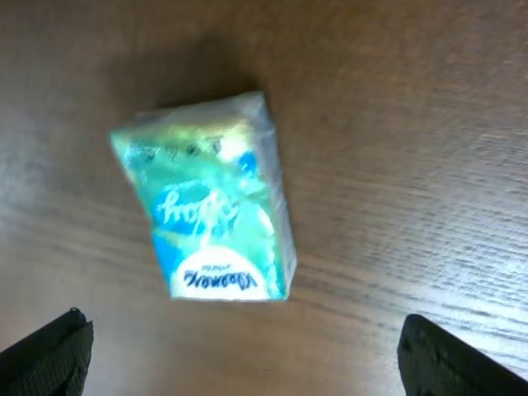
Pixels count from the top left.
Input: Lateral offset direction of the green packet at column 195, row 149 relative to the TCP: left or right?
Output: left
Input: how far forward along the tool axis is the green packet at column 195, row 149 relative to the finger tips
(Unit: millimetres)
Output: 48
Input: How much should the hand move up or down, in its own frame, to line up with the green packet at column 195, row 149? (Unit: millimetres) Positive means up.
Output: 30
